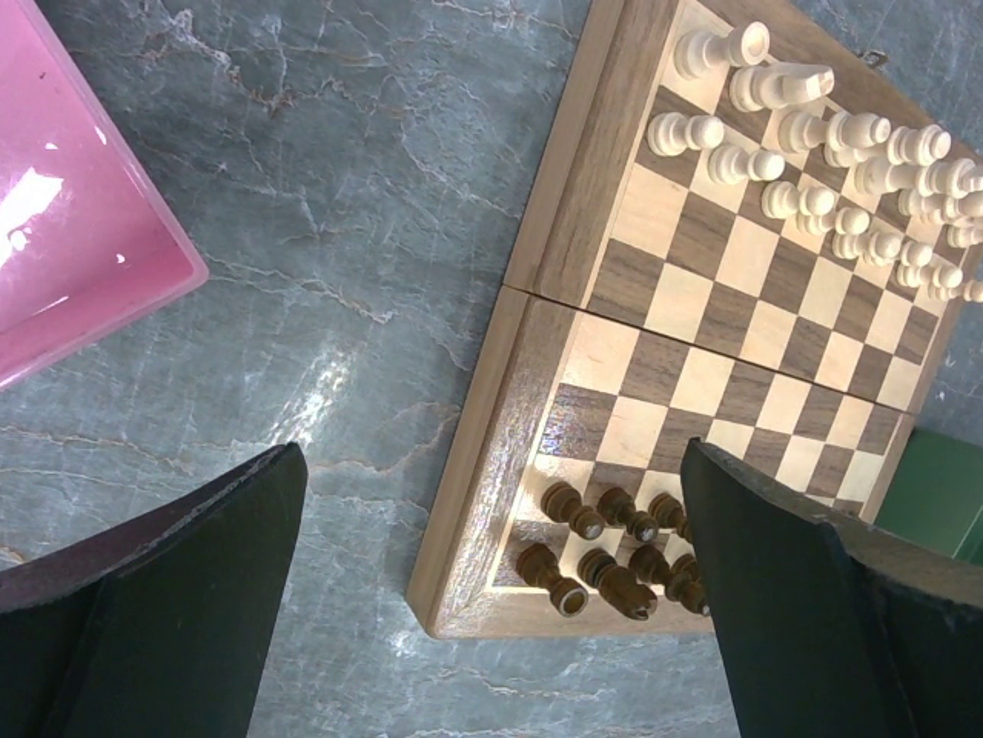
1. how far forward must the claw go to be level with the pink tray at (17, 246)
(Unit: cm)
6.4 cm
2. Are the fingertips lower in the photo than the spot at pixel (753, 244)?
yes
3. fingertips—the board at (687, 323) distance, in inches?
6.4 in
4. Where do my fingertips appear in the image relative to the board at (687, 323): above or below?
below
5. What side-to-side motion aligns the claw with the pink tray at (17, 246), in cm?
left 13.4 cm
